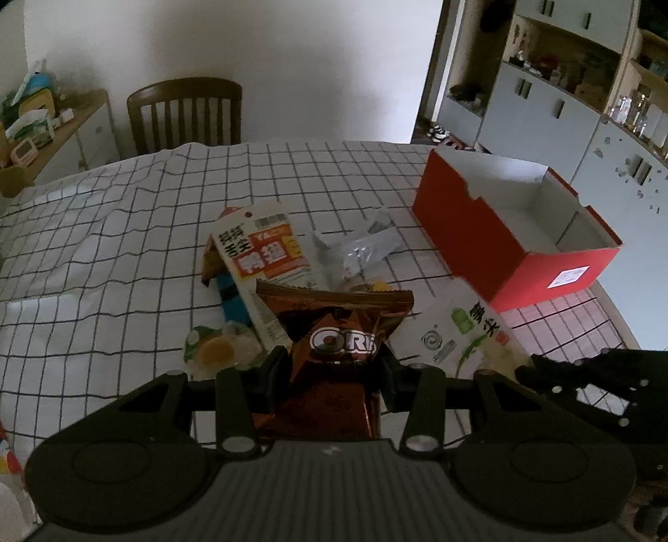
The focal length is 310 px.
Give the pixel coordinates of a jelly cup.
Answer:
(217, 346)

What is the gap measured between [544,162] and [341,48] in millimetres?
1646

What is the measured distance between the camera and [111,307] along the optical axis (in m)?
0.283

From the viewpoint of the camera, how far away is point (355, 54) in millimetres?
966

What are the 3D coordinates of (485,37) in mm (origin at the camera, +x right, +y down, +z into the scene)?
(1471, -2297, 2028)

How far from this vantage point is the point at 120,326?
27.2 centimetres

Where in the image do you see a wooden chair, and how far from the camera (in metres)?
(186, 115), 0.948 metres

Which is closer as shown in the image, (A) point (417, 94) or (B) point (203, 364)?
(B) point (203, 364)

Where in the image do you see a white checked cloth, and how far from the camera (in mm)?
(105, 250), 338 mm

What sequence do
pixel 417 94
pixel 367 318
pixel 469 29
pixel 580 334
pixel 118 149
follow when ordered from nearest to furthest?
pixel 367 318, pixel 580 334, pixel 118 149, pixel 417 94, pixel 469 29

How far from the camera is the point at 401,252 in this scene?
1.285ft

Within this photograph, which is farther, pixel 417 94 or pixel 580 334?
pixel 417 94

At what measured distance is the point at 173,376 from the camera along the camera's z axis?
8.7 centimetres

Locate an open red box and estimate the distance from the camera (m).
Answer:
(501, 250), 0.288 m

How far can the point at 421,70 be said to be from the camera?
106.6cm

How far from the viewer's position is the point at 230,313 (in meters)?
0.280

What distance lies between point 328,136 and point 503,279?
1.130 meters

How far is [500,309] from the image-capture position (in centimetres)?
33.2

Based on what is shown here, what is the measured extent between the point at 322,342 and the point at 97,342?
272 mm

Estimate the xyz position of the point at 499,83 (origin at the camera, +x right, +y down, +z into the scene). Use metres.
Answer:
(1.335, -1.546, 1.855)

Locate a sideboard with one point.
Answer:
[64, 157]

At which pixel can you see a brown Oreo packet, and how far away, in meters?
(338, 329), 0.128 meters

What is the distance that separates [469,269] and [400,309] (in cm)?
22.9
